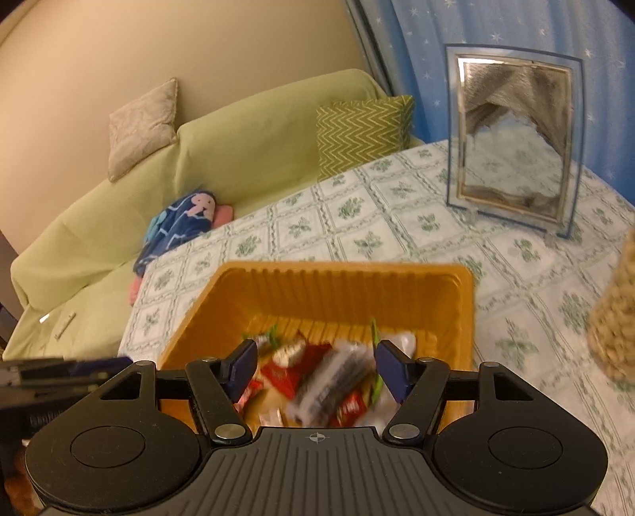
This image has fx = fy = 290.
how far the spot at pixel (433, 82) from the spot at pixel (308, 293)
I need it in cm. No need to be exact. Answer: That's roughly 97 cm.
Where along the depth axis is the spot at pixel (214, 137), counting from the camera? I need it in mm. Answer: About 1117 mm.
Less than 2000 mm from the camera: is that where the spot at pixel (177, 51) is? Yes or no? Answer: yes
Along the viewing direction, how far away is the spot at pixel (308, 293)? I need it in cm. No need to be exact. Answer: Around 30 cm.
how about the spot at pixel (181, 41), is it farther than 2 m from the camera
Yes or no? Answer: no
